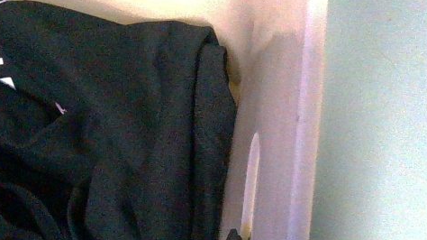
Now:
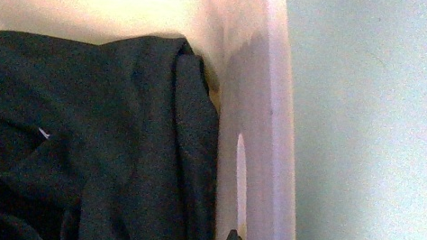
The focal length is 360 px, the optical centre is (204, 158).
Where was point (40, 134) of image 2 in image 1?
[56, 109]
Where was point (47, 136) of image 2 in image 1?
[62, 111]
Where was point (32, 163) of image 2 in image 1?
[48, 136]
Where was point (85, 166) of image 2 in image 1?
[97, 141]
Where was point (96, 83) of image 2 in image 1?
[113, 63]
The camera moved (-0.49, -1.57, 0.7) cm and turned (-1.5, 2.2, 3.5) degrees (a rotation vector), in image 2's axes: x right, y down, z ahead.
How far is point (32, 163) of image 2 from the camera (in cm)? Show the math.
In image 1: (48, 136)
Lens distortion: small
Corrected for the turn = (48, 136) rotated by (1.5, -2.2, -3.5) degrees = (30, 136)
Disparity in y = 136 - 163 = -27 px
Pixels from centre = 136 - 158 = -22 px
Depth = (focal length * move down - pixels from centre * move ahead) / disparity = (360 * (-1.57) - (-22) * 0.7) / (-27) = (-565.2 - (-15.4)) / (-27) = -549.8 / (-27) = 20.4 cm
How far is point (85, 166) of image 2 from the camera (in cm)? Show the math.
In image 1: (97, 141)
Lens distortion: small
Corrected for the turn = (97, 141) rotated by (1.5, -2.2, -3.5) degrees = (80, 138)
Disparity in y = 138 - 166 = -28 px
Pixels from centre = 138 - 158 = -20 px
Depth = (focal length * move down - pixels from centre * move ahead) / disparity = (360 * (-1.57) - (-20) * 0.7) / (-28) = (-565.2 - (-14)) / (-28) = -551.2 / (-28) = 19.7 cm
